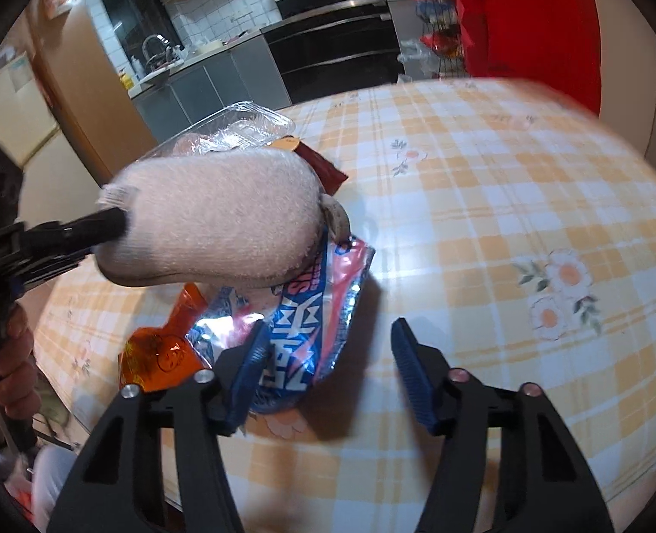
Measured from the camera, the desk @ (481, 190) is 18 centimeters away.
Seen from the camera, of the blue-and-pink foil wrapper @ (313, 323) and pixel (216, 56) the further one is pixel (216, 56).
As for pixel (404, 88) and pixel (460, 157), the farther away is pixel (404, 88).
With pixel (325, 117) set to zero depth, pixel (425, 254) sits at -19 centimeters.
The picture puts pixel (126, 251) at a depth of 12 centimeters.
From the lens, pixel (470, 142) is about 22 centimeters away.
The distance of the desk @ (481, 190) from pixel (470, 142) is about 8 centimeters.
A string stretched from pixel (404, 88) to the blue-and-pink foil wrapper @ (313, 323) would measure 43 centimeters.
